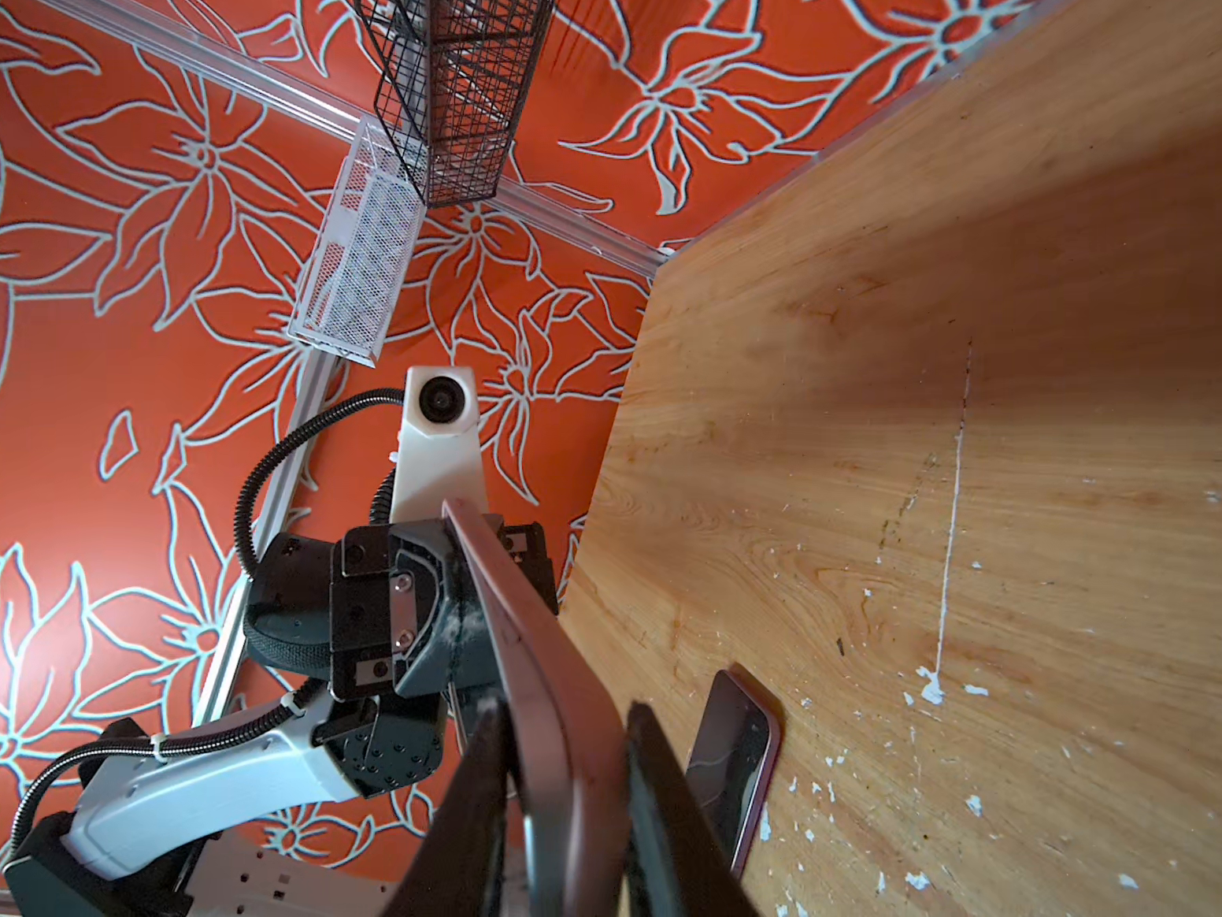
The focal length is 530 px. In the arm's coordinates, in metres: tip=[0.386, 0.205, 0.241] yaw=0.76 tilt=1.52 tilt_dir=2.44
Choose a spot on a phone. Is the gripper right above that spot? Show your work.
Phone: pixel (735, 751)
Going straight down, the gripper lands: right of the image
Gap right in the image ≈ -0.202 m
Gap up in the image ≈ 0.133 m
Image right, in the arm's axes = (cos(yaw), sin(yaw)) = (cos(0.76), sin(0.76)) = (0.725, 0.689)
Image up, in the arm's axes = (-sin(yaw), cos(yaw)) = (-0.689, 0.725)
Move = gap right · image right + gap up · image up = -0.202 · (0.725, 0.689) + 0.133 · (-0.689, 0.725) = (-0.238, -0.043) m
Goal = tip + move = (0.386, 0.205) + (-0.238, -0.043) = (0.148, 0.162) m
Distance to move = √((-0.238)² + (-0.043)²) = 0.242 m
Lined up (within 0.02 m)? 0.242 ≥ 0.02, so no
